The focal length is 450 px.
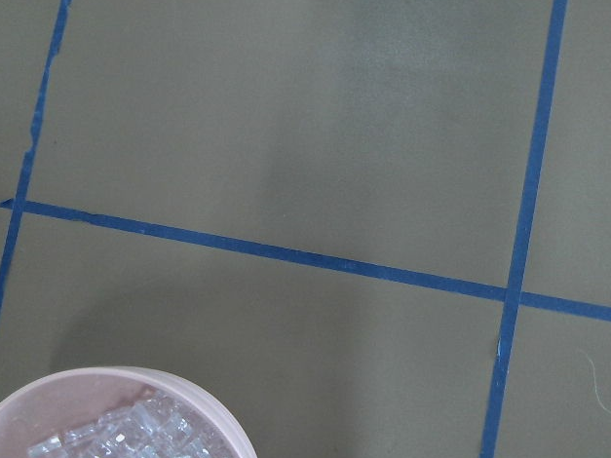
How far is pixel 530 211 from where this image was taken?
333 millimetres

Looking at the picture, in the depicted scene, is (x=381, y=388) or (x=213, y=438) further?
(x=381, y=388)

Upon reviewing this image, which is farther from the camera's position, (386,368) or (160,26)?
(160,26)

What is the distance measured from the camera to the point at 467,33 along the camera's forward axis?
0.348 m

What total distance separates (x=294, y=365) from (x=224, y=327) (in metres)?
0.062

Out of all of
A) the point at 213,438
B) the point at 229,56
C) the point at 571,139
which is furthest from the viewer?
the point at 229,56

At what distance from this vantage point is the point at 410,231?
1.121 feet

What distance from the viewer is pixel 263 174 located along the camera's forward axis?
358 millimetres

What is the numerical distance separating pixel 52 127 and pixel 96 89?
50mm

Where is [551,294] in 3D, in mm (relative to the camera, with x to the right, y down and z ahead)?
(179, 48, 327)

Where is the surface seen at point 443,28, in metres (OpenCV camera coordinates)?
(0.108, -0.156, 0.350)

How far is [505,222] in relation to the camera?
33.4 cm

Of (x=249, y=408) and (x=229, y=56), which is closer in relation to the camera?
(x=249, y=408)

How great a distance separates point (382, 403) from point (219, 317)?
140 mm

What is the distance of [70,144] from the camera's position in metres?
0.379

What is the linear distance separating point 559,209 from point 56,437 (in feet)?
1.316

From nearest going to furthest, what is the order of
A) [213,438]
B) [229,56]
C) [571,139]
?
1. [213,438]
2. [571,139]
3. [229,56]

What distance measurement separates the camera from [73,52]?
0.385m

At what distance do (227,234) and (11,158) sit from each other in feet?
0.661

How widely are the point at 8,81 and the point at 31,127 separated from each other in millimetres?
48

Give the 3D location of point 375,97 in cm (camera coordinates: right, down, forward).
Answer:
(5.5, -10.3, 35.2)

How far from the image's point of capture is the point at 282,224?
35.3 cm

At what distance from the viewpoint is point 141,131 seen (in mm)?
372
